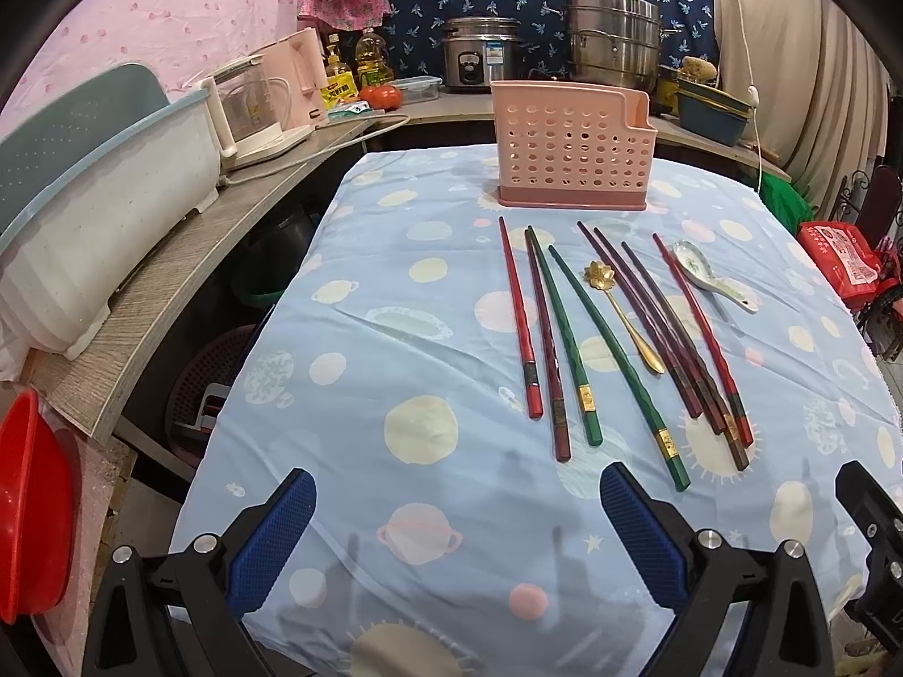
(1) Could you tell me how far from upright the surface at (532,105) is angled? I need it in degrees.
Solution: 3 degrees
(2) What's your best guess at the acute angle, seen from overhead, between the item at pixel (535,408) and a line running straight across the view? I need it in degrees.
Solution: 90 degrees
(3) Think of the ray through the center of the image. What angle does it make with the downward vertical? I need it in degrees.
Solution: 43 degrees
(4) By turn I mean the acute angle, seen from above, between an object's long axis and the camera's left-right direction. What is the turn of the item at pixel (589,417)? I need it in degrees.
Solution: 89 degrees
